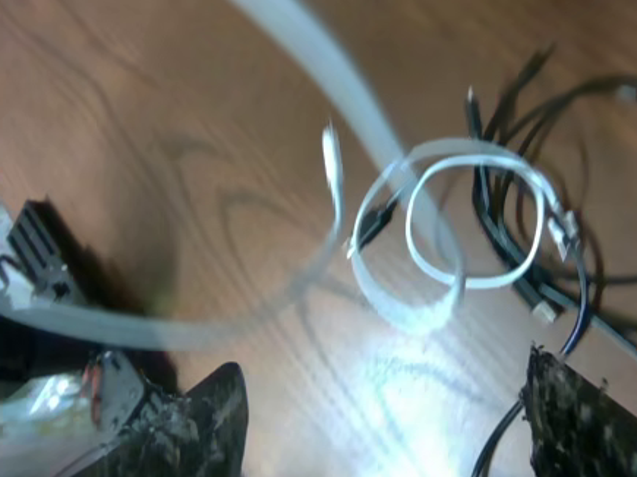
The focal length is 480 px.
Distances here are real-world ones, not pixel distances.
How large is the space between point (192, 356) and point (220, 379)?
38.1cm

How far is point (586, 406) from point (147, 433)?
0.065 metres

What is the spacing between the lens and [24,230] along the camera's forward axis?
0.589 meters

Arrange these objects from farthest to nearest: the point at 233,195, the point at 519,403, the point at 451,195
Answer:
the point at 233,195, the point at 451,195, the point at 519,403

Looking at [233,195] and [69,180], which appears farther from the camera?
[69,180]

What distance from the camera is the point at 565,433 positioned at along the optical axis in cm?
7.5

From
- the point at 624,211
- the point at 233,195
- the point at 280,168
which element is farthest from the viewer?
the point at 233,195

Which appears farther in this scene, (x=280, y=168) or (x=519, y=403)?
(x=280, y=168)

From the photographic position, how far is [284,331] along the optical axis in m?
0.394

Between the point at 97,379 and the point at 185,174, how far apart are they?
210 millimetres

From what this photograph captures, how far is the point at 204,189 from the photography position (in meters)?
0.460

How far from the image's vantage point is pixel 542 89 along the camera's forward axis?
29.6 centimetres

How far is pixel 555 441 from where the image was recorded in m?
0.079

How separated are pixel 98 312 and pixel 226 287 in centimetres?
15.7

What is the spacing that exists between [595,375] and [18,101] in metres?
0.731

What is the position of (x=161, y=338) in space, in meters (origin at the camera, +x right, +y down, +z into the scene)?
(-0.148, 0.096, 0.475)

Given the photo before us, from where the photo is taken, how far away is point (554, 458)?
8.1cm

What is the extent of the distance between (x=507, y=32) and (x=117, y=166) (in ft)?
1.360

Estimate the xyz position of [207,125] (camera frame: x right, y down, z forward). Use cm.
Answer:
(-10.4, -10.8, 46.5)

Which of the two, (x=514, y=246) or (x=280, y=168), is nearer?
(x=514, y=246)

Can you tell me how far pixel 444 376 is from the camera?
0.317 m

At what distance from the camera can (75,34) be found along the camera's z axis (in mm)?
603

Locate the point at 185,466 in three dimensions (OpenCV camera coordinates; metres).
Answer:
(-0.020, 0.035, 0.075)
